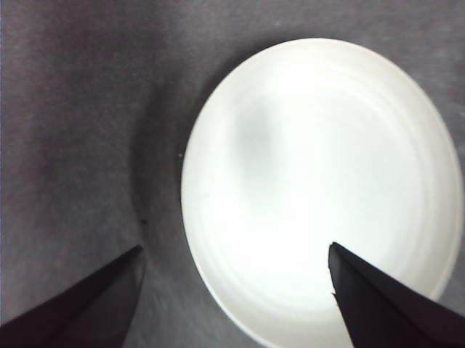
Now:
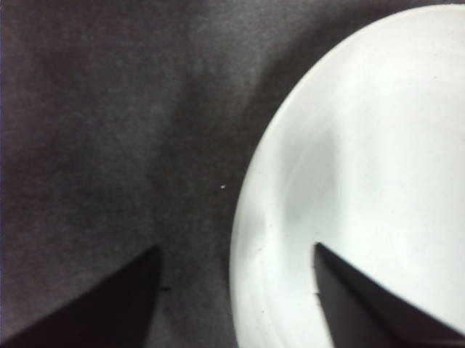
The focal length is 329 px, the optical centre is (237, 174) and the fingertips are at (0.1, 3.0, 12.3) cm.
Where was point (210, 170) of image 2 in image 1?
[171, 144]
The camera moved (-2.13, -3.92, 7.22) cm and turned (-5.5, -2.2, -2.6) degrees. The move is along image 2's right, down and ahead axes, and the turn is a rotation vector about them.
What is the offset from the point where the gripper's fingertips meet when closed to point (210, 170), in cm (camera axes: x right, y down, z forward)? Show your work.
In image 1: (171, 144)
Lens distortion: small
Without the rotation = (171, 144) rotated by (5.5, 2.2, 2.6) degrees = (185, 109)
Shift in y = 109 − 170 = -61 px
Pixels from centre = 109 − 174 = -65 px
Depth = (focal length × move down − pixels from centre × move ahead) / shift = (329 × (-3.92) − (-65) × 7.22) / (-61) = (-1289.68 − (-469.3)) / (-61) = -820.38 / (-61) = 13.4 cm
Right of the camera = (x − centre x) × depth / focal length = (210 − 237) × 13.4 / 329 = -1.1 cm
Down from the camera = (y − centre y) × depth / focal length = (170 − 174) × 13.4 / 329 = -0.2 cm
Offset = (right, down, depth) − fingertips = (-1.1, -0.2, 13.4) − (0.1, 3.0, 12.3) = (-1.2, -3.2, 1.1) cm
Between the fingers? no
